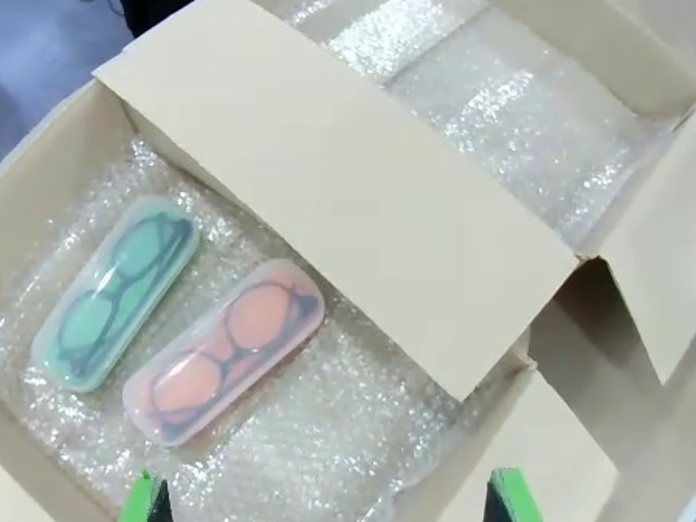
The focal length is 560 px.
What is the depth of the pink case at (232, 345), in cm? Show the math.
Real size: about 17.4 cm
Opposite edges: (138, 427), (311, 278)
Size in the image = sqrt((311 - 138)^2 + (427 - 278)^2) = 228 px
Distance = focal length * real size / size in the image = 560 * 17.4 / 228 = 42.7 cm
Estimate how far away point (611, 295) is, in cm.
43.0
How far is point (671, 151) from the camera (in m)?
0.360
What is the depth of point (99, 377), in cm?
40.9
